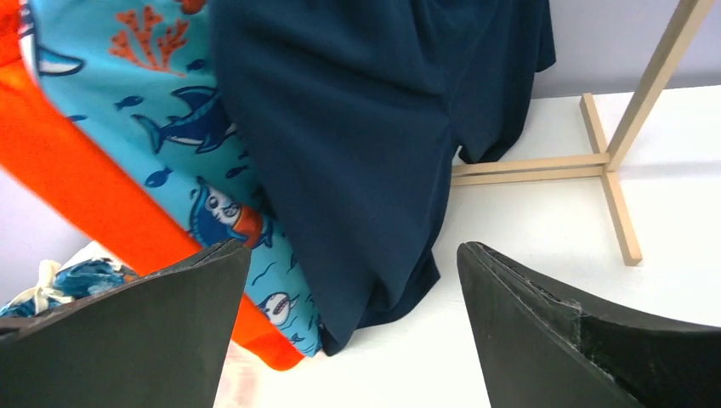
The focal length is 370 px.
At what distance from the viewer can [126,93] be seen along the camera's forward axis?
0.594 feet

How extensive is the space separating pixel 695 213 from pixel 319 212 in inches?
19.28

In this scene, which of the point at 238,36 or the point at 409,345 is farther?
the point at 409,345

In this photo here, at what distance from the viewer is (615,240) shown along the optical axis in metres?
0.464

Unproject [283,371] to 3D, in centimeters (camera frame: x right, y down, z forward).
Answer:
(-10.1, 23.0, 49.6)

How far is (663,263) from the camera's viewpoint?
436 mm

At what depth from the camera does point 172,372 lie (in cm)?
8.9

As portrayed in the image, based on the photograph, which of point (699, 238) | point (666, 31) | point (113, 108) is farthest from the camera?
point (699, 238)

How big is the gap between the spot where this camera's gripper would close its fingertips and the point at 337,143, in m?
0.104

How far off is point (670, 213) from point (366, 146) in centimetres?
44.5

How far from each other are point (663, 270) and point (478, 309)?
0.450 m

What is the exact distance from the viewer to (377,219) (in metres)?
0.309

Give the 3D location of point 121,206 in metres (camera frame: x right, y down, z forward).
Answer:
(-0.136, 0.002, 0.209)

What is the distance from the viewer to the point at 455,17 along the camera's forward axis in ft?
0.946

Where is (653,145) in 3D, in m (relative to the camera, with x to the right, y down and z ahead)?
(0.416, -0.080, 0.510)

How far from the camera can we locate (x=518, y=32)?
1.413 feet

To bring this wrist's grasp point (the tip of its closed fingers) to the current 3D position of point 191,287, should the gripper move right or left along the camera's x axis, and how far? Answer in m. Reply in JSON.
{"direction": "left", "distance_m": 0.043}

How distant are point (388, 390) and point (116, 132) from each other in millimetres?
411

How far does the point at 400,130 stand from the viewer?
0.289 m

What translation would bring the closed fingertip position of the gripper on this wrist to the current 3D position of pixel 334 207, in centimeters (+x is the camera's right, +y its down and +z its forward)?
(-1.4, -1.4, 11.8)

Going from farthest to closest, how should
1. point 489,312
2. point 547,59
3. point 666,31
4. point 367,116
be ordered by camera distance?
1. point 547,59
2. point 666,31
3. point 367,116
4. point 489,312

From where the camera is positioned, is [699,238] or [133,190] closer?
[133,190]

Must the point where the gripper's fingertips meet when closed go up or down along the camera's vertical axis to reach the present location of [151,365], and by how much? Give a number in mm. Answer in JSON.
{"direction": "down", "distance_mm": 18}

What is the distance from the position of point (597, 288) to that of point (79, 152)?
521 millimetres

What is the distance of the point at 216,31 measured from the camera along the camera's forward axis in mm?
155

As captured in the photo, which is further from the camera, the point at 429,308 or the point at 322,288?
the point at 429,308

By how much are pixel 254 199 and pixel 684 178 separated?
21.55 inches
